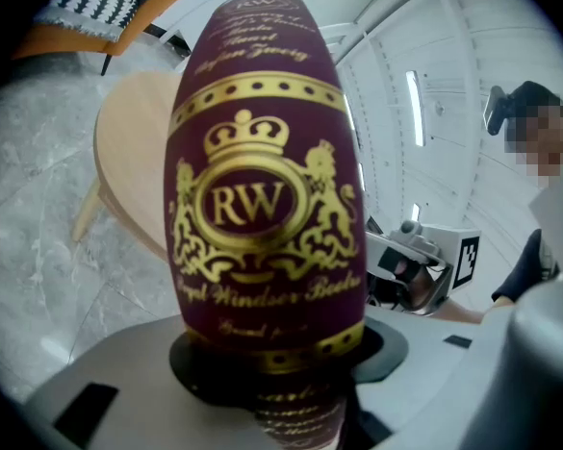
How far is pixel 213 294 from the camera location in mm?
67

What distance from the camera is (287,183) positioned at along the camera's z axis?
6.7 centimetres

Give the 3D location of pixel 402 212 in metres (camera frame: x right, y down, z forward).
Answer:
(3.524, -0.380, 3.462)

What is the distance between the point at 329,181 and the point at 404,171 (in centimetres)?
424.7

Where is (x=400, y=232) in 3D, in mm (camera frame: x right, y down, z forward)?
(149, 8, 149)

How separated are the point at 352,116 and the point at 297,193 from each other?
5814 mm

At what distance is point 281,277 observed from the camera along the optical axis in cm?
6.5

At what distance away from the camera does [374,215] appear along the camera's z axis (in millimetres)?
5357

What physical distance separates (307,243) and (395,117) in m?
3.921

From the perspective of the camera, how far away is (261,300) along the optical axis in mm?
65

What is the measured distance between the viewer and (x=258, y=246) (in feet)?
0.215

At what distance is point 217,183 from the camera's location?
2.66 inches

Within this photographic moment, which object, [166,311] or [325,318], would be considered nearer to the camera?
[325,318]

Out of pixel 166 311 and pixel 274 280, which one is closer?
pixel 274 280

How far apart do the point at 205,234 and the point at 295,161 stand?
0.185ft

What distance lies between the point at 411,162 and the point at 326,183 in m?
3.925

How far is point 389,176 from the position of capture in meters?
3.529

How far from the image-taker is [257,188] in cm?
6.6

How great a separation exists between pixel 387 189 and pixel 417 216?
5.952ft

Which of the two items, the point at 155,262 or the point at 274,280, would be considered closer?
the point at 274,280

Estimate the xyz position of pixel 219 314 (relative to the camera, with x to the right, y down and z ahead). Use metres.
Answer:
(-0.033, 0.047, 0.066)
